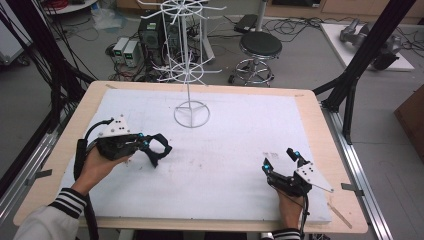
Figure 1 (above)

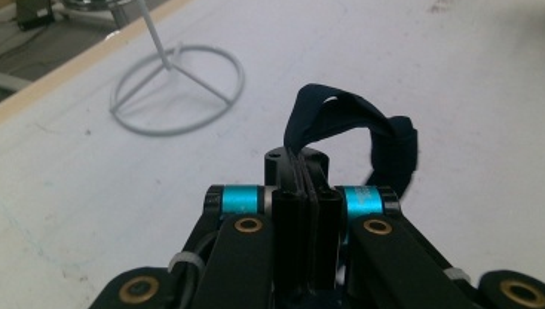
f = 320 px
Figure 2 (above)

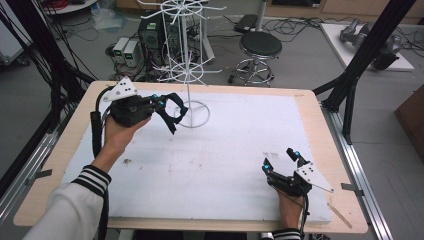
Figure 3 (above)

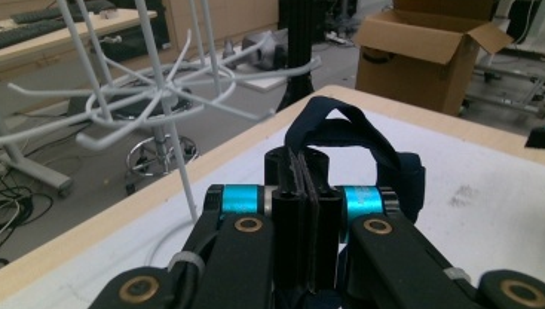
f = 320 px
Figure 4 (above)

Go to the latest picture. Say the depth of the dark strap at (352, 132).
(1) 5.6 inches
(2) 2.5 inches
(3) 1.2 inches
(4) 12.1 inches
1
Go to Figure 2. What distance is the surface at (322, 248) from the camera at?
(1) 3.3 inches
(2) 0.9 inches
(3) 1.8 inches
1
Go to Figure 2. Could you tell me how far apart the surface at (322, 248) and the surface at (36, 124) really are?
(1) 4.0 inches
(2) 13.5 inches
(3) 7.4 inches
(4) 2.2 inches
2
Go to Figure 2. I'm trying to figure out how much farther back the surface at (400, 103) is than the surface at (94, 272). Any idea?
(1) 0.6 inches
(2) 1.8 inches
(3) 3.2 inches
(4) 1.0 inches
3
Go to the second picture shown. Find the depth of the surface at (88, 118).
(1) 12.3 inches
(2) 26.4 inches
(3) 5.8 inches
1
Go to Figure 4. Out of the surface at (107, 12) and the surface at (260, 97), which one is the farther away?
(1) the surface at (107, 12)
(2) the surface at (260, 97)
2
